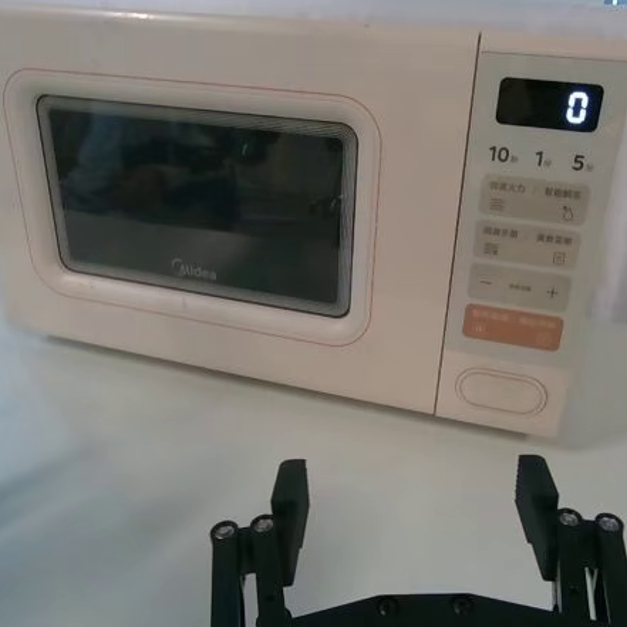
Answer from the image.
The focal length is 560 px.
approx. length of the button at pixel x=486, y=388 = 0.057 m
sensor-to-button at pixel x=486, y=388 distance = 0.359 m
